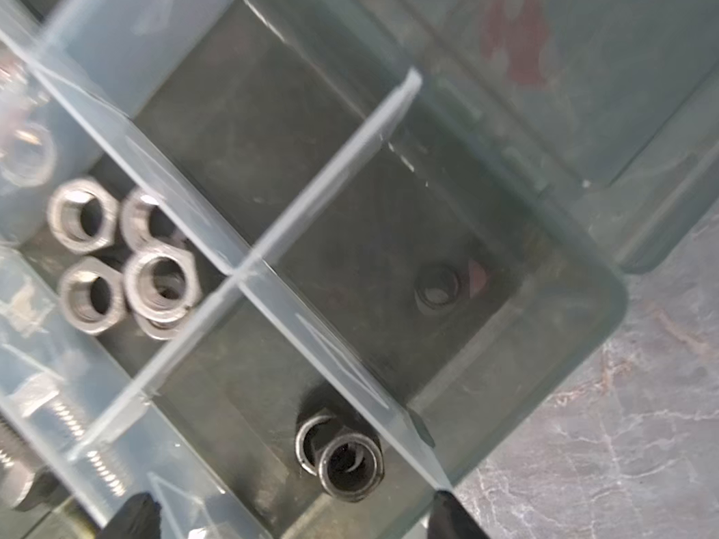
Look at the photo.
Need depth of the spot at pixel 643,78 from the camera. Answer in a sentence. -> The spot at pixel 643,78 has a depth from the camera of 7 inches.
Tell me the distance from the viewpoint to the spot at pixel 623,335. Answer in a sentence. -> From the lens, the spot at pixel 623,335 is about 7 inches away.
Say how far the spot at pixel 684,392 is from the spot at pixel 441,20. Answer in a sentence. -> The distance separating the spot at pixel 684,392 and the spot at pixel 441,20 is roughly 6 inches.
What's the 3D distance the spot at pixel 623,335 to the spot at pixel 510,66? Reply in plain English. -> Straight-line distance, the spot at pixel 623,335 to the spot at pixel 510,66: 4 inches.
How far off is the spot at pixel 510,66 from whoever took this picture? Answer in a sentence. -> In camera coordinates, the spot at pixel 510,66 has a depth of 7 inches.
